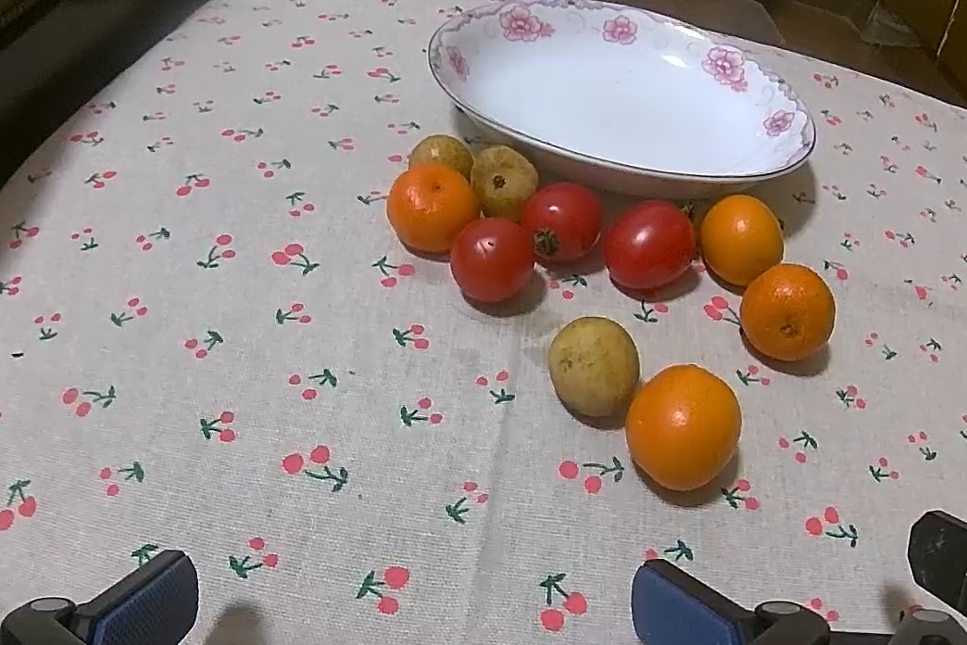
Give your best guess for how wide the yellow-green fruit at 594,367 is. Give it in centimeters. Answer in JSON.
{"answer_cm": 2.7}
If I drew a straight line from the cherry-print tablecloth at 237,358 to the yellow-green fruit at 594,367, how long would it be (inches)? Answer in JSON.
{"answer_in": 4.4}
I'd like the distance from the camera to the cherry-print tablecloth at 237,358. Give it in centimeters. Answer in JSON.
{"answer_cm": 21.8}
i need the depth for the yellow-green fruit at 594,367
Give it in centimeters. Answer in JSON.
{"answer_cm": 19.4}
